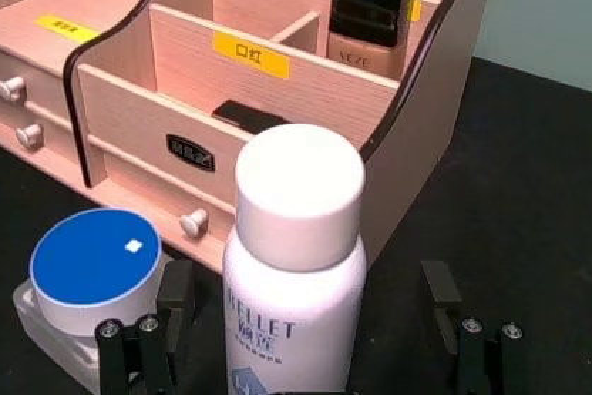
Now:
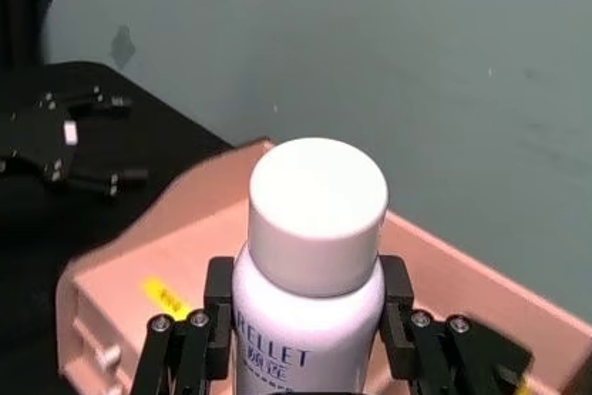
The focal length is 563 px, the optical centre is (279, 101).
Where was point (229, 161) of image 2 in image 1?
out of view
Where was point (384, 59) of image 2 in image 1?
out of view
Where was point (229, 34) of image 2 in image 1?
out of view
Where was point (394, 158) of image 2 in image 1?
out of view
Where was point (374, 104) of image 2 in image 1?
out of view
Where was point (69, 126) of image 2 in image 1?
out of view
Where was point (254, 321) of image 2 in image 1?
moved
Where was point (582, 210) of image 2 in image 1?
out of view
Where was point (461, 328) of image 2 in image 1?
on the gripper
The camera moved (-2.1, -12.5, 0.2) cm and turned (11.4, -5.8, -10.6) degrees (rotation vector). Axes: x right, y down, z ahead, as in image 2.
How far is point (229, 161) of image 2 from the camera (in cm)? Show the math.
Same point in image 1: out of view, so can't triangulate
Depth by eye ≈ 44.3 cm
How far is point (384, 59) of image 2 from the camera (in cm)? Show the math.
Same point in image 1: out of view, so can't triangulate
Depth by eye ≈ 56.2 cm
